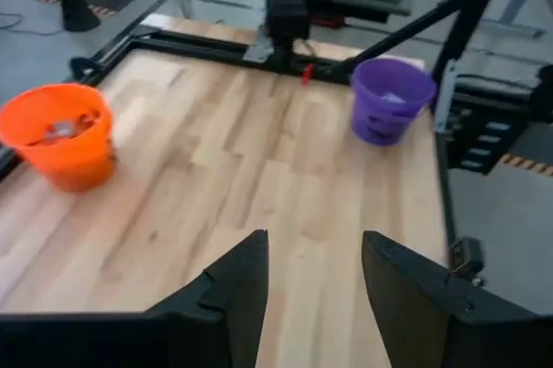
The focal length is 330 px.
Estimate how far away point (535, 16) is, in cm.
337.4
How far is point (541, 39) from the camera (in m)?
3.073
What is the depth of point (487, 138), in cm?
81.2
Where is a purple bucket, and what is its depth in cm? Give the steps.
Pixel: (393, 87)
Endpoints: (365, 140), (404, 62)
Size in pixels = sqrt((404 - 365)**2 + (140 - 62)**2) = 87 px
Real size ~ 17.3 cm
Distance from the camera = focal length * real size / size in pixels = 330 * 17.3 / 87 = 65.6 cm
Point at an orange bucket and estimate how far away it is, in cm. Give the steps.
Pixel: (73, 158)
Endpoints: (34, 167), (96, 90)
Size in pixels = sqrt((96 - 34)**2 + (167 - 90)**2) = 99 px
Real size ~ 14.8 cm
Distance from the camera = focal length * real size / size in pixels = 330 * 14.8 / 99 = 49.3 cm
